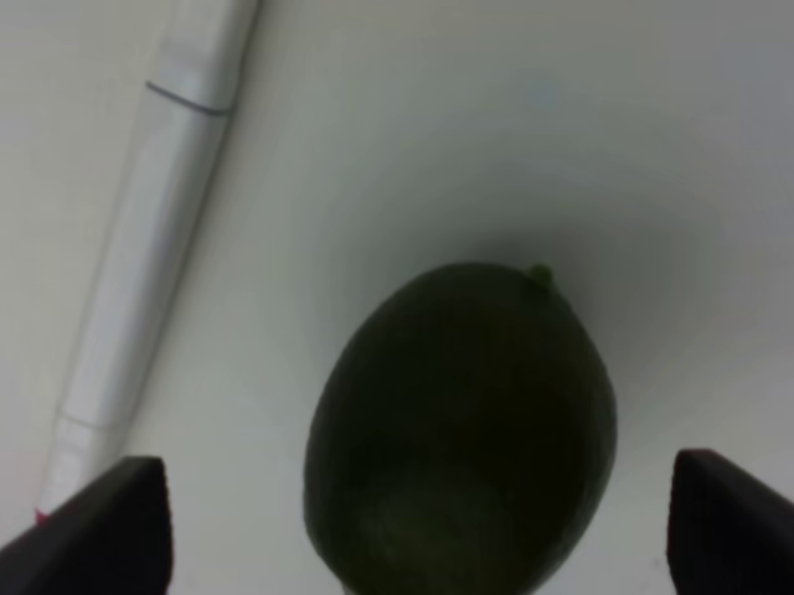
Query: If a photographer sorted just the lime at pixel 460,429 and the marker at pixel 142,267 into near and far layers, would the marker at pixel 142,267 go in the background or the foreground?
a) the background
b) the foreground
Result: a)
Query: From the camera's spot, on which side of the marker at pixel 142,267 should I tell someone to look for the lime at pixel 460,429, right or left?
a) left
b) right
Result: b)
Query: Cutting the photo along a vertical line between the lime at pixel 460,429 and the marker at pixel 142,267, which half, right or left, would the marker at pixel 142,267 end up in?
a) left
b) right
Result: a)
